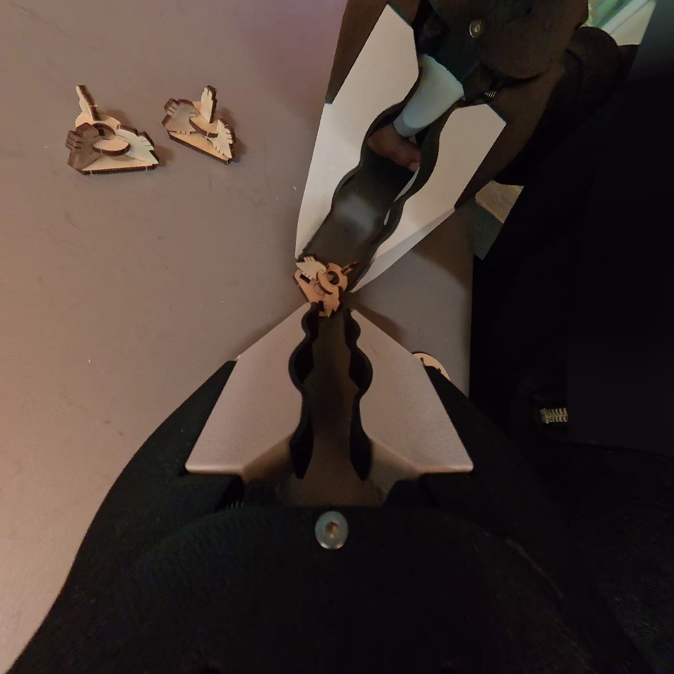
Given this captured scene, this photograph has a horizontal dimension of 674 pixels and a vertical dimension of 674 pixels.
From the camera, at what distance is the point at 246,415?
0.076 m

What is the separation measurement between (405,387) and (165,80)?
0.192 meters

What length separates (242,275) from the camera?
0.141 m

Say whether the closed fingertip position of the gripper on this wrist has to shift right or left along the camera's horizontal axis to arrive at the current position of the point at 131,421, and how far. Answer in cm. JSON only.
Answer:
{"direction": "left", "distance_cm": 7.6}

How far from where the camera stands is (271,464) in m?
0.066

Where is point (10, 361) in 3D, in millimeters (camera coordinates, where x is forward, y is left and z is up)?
(93, 107, -8)

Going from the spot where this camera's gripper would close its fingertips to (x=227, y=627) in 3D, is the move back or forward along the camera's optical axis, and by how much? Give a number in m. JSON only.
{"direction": "back", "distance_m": 0.113}

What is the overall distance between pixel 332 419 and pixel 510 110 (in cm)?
16.5

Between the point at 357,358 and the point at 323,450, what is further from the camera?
the point at 323,450

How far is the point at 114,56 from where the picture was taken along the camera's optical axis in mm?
134

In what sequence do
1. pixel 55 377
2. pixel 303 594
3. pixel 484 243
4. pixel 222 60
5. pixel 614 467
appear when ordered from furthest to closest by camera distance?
pixel 484 243, pixel 222 60, pixel 614 467, pixel 55 377, pixel 303 594

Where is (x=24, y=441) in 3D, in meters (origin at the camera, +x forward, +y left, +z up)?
(0.090, 0.099, -0.033)

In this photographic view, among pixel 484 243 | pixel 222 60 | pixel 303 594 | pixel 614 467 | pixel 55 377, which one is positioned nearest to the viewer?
pixel 303 594

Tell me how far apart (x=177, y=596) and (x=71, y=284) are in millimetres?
115

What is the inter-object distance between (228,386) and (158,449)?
2.4 centimetres

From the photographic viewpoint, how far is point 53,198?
4.31 inches

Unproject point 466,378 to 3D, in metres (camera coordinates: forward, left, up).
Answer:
(0.210, -0.096, -0.031)

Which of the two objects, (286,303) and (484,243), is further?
(484,243)

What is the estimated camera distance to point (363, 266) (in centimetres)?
14.1

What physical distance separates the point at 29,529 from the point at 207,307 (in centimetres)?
9.1

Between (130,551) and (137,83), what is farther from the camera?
(137,83)

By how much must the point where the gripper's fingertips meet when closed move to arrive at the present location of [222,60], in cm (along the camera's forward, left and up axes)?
(1.4, 6.8, 14.8)

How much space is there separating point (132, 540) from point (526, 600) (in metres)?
0.067

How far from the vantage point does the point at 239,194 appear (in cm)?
15.1

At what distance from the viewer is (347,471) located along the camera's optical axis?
144 mm

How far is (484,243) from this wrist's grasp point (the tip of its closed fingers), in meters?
0.319

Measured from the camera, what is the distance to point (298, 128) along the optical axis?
0.185m
